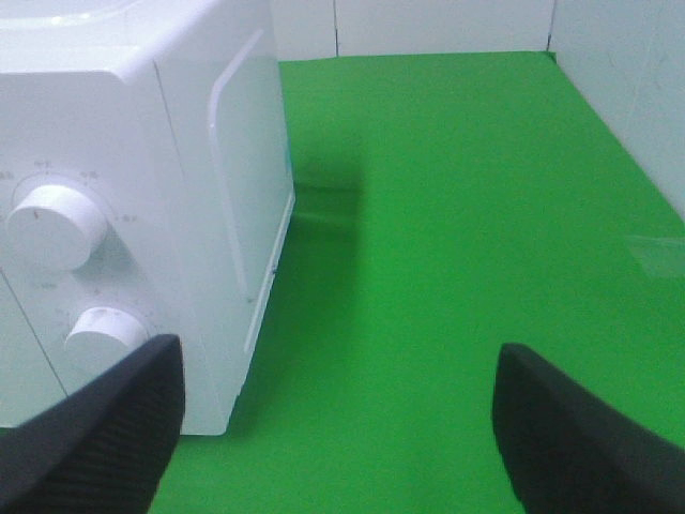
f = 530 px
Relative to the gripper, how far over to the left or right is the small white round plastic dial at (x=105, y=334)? left by 114 mm
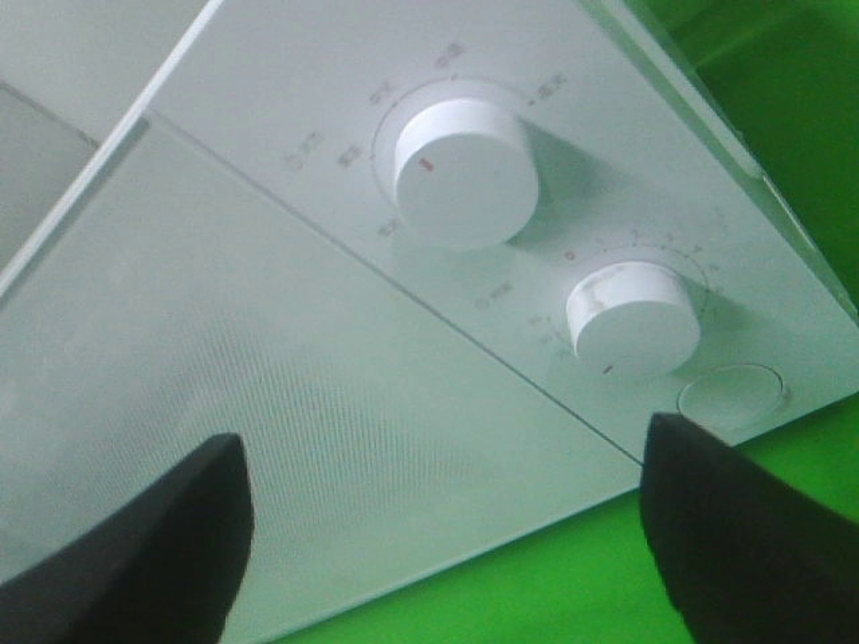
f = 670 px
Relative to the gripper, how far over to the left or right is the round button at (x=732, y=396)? right by 108 mm
